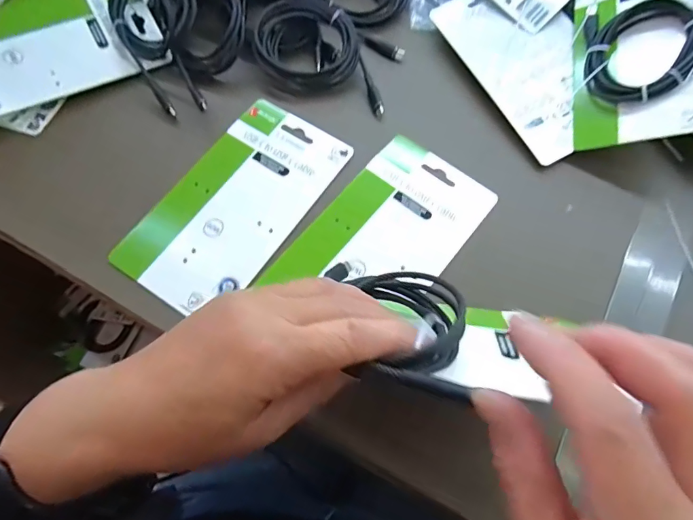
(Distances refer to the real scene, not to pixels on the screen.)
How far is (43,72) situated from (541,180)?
42.3 centimetres

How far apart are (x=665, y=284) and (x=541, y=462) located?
9.44 inches

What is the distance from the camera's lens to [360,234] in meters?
0.33

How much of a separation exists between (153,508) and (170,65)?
0.38 meters

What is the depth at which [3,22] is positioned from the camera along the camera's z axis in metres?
0.43

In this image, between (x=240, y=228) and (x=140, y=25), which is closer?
(x=240, y=228)

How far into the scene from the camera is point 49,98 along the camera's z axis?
38.4 centimetres

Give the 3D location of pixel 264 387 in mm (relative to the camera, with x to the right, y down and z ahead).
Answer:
(-32, 50, 171)

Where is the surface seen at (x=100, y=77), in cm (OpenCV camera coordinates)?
(-21.3, -15.9, 39.2)

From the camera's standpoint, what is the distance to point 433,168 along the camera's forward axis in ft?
1.15

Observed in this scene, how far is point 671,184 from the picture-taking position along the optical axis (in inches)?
13.00

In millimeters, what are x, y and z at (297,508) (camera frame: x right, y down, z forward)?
(-46, 238, 418)

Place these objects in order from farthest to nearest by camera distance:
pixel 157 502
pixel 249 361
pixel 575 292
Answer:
1. pixel 157 502
2. pixel 575 292
3. pixel 249 361

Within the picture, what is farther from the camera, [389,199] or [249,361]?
[389,199]

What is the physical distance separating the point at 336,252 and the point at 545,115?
8.05 inches

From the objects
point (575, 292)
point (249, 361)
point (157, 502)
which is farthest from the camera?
point (157, 502)

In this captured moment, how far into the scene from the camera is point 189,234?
0.33 m

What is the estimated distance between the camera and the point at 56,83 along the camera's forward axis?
0.38 metres

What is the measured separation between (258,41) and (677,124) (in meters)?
0.33

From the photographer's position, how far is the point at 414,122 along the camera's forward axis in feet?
1.21

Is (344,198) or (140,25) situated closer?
(344,198)

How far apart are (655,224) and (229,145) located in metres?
0.34

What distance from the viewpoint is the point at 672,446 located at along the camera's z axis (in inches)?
4.49
